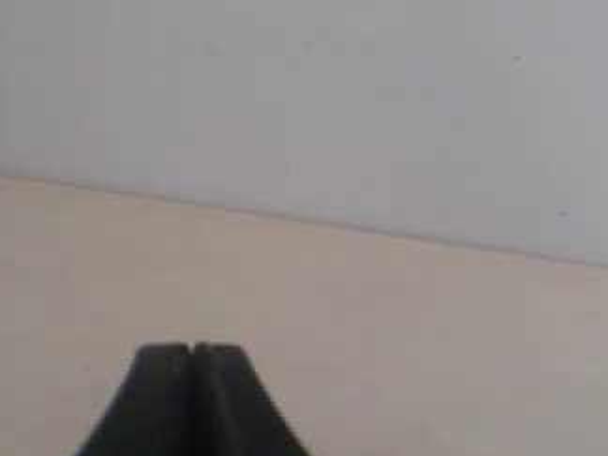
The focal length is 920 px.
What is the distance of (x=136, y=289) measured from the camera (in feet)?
1.923

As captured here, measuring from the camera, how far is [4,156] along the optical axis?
673 millimetres

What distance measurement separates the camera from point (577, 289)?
783mm

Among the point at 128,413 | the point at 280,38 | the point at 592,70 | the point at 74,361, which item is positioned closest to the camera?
the point at 128,413

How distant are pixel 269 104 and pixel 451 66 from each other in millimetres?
142

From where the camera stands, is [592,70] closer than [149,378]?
No

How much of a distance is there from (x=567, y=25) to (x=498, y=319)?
0.229m

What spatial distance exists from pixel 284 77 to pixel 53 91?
17.2cm

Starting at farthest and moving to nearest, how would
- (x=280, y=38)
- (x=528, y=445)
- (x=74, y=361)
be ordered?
(x=280, y=38)
(x=528, y=445)
(x=74, y=361)

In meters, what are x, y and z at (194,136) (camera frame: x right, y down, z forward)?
(-0.083, -0.070, 0.699)

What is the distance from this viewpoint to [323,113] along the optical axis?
71.4cm

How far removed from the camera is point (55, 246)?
0.605 m

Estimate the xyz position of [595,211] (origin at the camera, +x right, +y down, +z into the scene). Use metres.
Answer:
(0.244, -0.016, 0.822)

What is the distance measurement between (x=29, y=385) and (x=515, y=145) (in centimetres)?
45.5

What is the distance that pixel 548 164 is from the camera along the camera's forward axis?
0.785 metres

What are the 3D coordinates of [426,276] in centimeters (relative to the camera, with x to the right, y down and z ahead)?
(9.2, 3.6, 72.7)

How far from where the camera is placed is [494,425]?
1.857 feet

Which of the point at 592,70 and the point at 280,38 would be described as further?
the point at 592,70

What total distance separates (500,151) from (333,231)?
0.149 m

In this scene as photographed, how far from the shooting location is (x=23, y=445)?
17.03 inches

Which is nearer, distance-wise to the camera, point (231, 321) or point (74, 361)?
point (74, 361)

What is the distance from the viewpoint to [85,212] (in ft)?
2.170
